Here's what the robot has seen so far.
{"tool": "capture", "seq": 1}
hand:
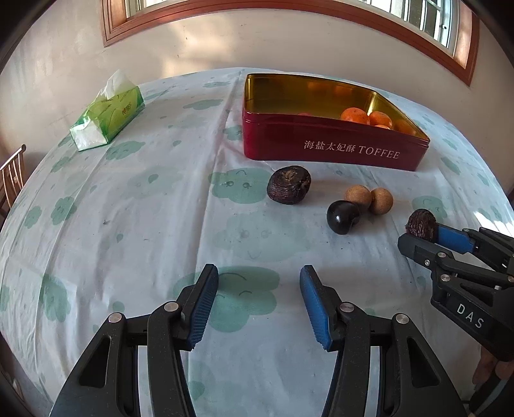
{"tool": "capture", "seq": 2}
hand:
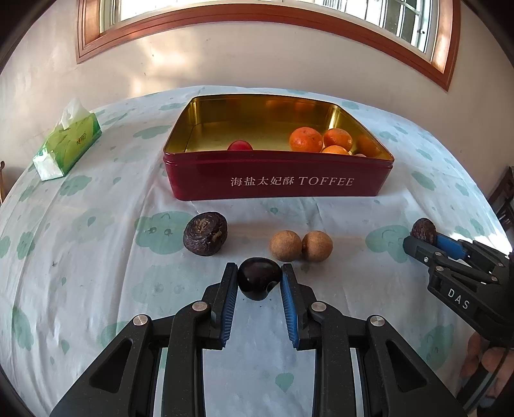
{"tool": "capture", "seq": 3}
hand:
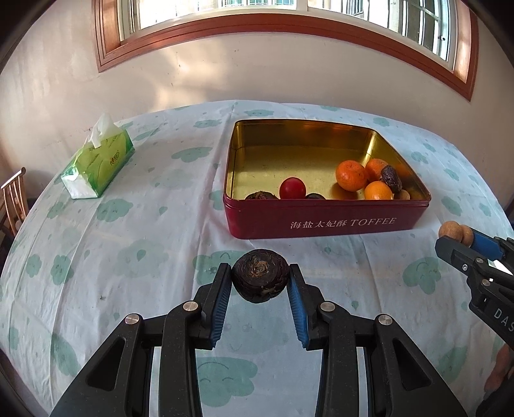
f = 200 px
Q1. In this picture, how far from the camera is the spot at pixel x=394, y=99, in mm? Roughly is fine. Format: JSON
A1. {"value_mm": 487}

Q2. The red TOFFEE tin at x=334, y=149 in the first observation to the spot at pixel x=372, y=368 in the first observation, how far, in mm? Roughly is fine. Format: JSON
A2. {"value_mm": 194}

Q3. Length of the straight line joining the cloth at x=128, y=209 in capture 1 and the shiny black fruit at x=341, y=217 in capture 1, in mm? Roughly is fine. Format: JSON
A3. {"value_mm": 185}

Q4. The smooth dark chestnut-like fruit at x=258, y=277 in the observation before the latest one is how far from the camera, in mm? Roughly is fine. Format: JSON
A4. {"value_mm": 109}

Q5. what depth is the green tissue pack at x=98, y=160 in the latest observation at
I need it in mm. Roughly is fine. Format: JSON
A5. {"value_mm": 230}

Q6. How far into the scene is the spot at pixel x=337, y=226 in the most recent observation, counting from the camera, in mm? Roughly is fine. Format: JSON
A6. {"value_mm": 184}

